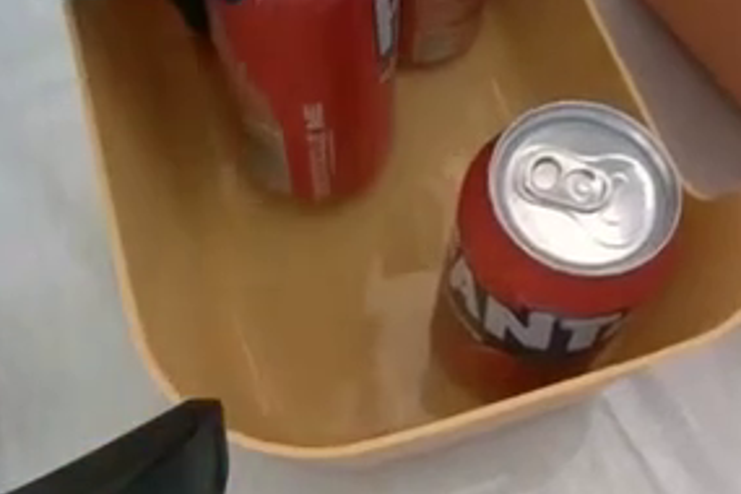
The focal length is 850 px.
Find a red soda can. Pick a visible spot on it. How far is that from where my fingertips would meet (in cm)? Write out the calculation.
Where the fingertips would meet: pixel (533, 444), depth ≈ 10.9 cm
Red soda can: pixel (568, 209), depth ≈ 23.1 cm
Forward = object depth − fingertip depth = 23.1 − 10.9 = 12.2 cm
Right of the fingertips ≈ 2.1 cm
Down from the fingertips ≈ -4.3 cm
Total distance = √(forward² + right² + down²) = √(12.2² + 2.1² + (-4.3)²) = 13.1 cm
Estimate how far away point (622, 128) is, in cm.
24.1
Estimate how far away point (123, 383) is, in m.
0.328
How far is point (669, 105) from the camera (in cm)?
39.6
